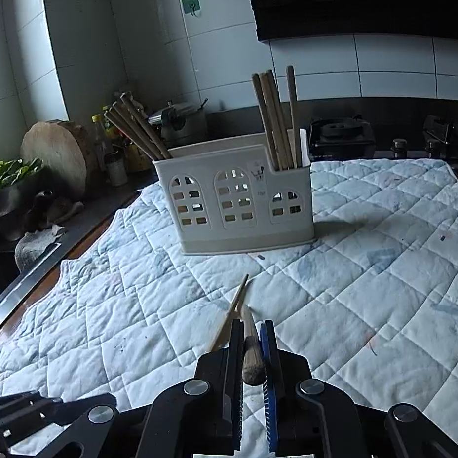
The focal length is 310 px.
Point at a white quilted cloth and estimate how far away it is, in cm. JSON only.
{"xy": [411, 301], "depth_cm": 27.7}
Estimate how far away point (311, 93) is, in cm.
104.9
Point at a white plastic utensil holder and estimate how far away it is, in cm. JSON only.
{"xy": [228, 201], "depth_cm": 37.2}
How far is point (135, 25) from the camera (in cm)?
97.9
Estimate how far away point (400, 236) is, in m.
0.376
